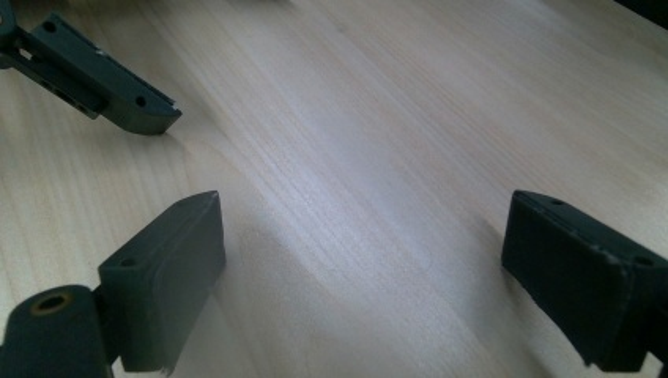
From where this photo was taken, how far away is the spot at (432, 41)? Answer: Roughly 14.7cm
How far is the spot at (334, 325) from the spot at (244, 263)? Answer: Roughly 3.2cm
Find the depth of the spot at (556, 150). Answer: Roughly 11.9cm
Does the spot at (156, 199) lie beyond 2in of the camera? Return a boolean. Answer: True
